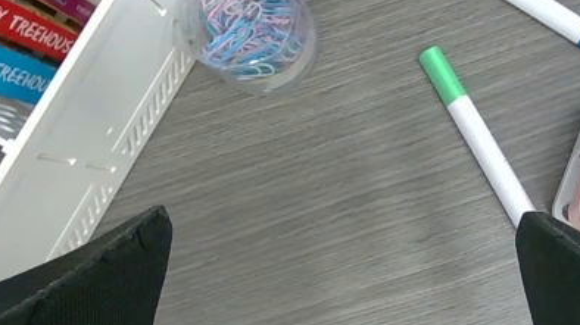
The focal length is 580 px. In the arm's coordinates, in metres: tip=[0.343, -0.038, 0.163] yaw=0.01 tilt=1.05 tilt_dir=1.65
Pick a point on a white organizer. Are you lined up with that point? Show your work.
White organizer: pixel (171, 43)
Going straight down, the gripper lands at: (384, 233)
Gap right in the image ≈ -0.104 m
Gap up in the image ≈ 0.093 m
Image right, in the arm's axes = (cos(yaw), sin(yaw)) = (cos(0.01), sin(0.01)) = (1.000, 0.010)
Image up, in the arm's axes = (-sin(yaw), cos(yaw)) = (-0.010, 1.000)
Move = gap right × image right + gap up × image up = -0.104 × (1.000, 0.010) + 0.093 × (-0.010, 1.000) = (-0.105, 0.092) m
Target = tip + move = (0.343, -0.038) + (-0.105, 0.092) = (0.238, 0.054) m
Distance to move = √((-0.105)² + 0.092²) = 0.140 m
Lined up (within 0.02 m)? 0.140 ≥ 0.02, so no
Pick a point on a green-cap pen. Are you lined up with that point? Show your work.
Green-cap pen: pixel (478, 138)
Going straight down, the gripper lands at: (384, 233)
Gap right in the image ≈ 0.047 m
Gap up in the image ≈ 0.047 m
Image right, in the arm's axes = (cos(yaw), sin(yaw)) = (cos(0.01), sin(0.01)) = (1.000, 0.010)
Image up, in the arm's axes = (-sin(yaw), cos(yaw)) = (-0.010, 1.000)
Move = gap right × image right + gap up × image up = 0.047 × (1.000, 0.010) + 0.047 × (-0.010, 1.000) = (0.047, 0.047) m
Target = tip + move = (0.343, -0.038) + (0.047, 0.047) = (0.390, 0.009) m
Distance to move = √(0.047² + 0.047²) = 0.066 m
Lined up (within 0.02 m)? 0.066 ≥ 0.02, so no
